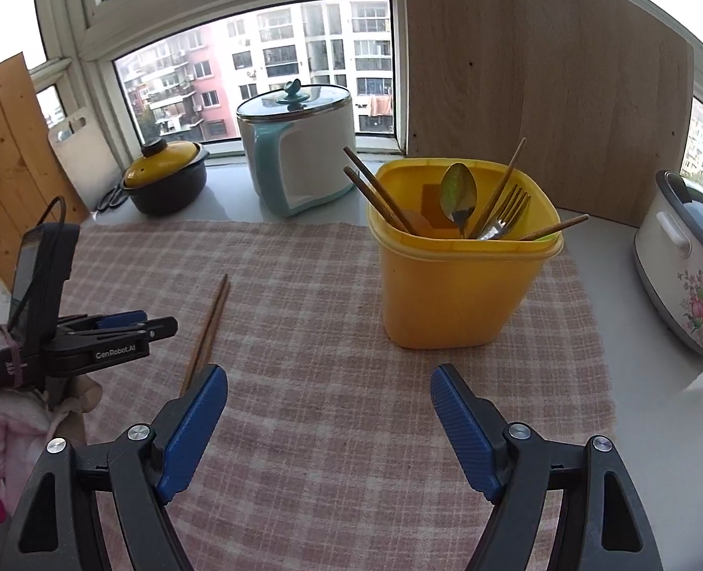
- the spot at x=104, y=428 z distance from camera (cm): 23.0
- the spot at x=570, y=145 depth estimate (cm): 37.2
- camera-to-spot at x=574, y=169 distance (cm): 39.3
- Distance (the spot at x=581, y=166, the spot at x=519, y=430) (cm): 50.8
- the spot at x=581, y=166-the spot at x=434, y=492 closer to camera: spot at x=434, y=492
